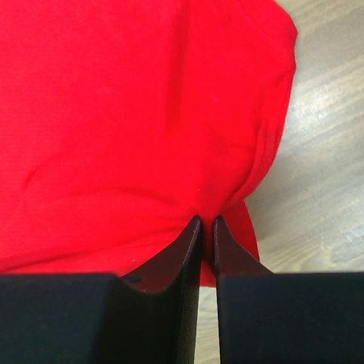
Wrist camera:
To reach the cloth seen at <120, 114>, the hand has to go left.
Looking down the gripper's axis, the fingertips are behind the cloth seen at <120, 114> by 11 centimeters.
